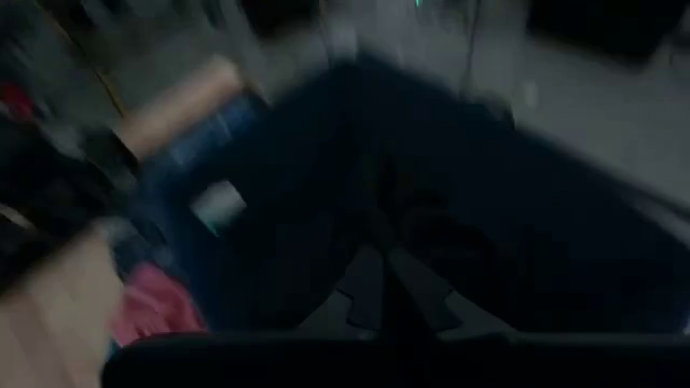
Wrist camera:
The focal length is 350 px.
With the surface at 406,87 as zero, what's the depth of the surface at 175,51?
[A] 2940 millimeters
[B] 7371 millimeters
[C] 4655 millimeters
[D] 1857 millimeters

D

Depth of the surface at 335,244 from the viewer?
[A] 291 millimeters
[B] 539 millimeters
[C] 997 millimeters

B

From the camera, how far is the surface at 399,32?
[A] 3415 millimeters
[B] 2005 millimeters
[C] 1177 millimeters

B

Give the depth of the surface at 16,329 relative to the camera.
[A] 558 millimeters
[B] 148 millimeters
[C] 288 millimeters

A

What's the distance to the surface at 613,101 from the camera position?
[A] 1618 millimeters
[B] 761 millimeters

A

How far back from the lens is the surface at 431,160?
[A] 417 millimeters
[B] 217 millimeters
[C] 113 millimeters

A

